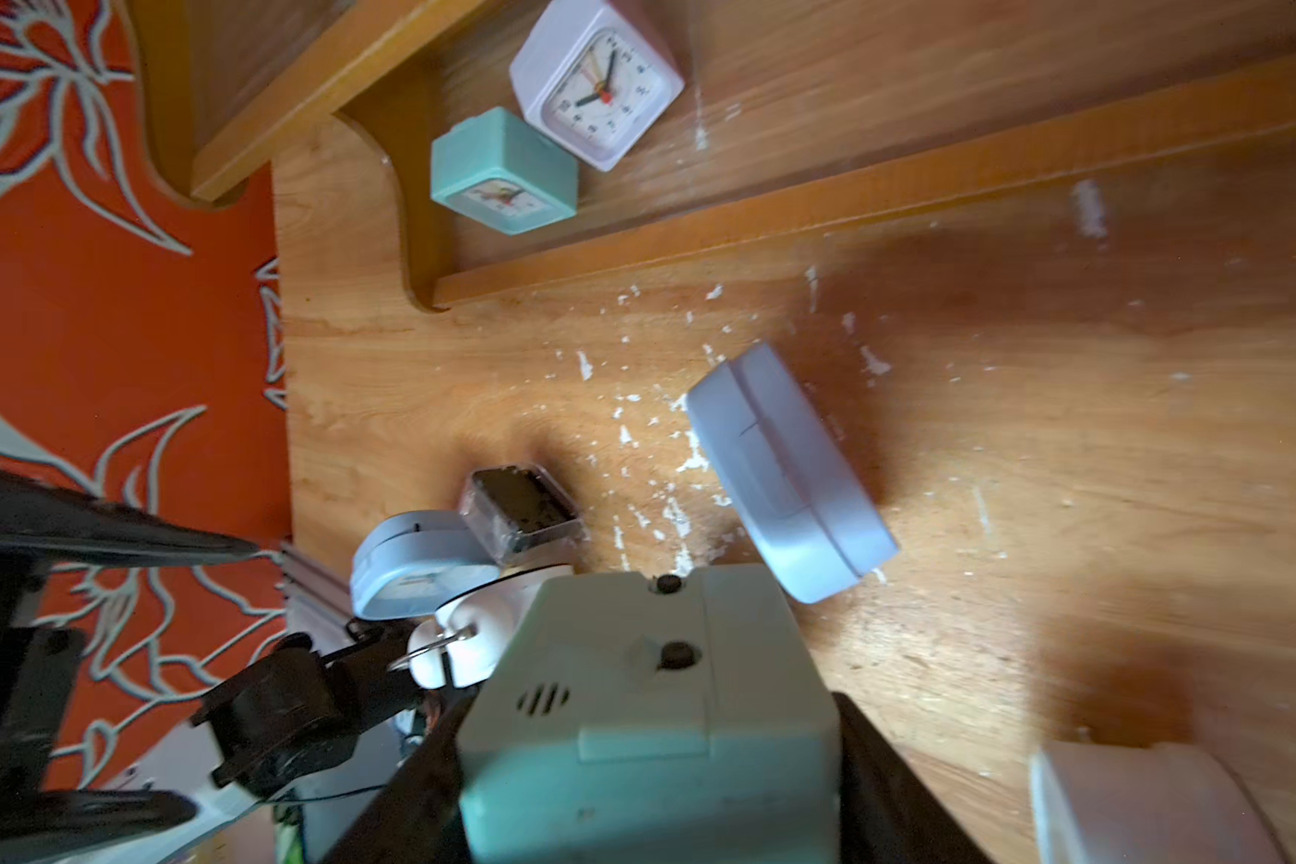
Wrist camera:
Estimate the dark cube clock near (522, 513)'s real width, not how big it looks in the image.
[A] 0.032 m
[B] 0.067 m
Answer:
[B]
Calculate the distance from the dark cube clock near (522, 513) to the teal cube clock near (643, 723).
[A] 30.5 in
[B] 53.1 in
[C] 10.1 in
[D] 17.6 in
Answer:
[C]
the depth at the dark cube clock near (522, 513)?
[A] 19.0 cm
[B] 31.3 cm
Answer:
[B]
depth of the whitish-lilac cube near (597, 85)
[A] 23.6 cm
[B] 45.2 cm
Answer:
[A]
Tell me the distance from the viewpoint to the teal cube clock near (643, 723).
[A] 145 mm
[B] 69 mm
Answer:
[B]
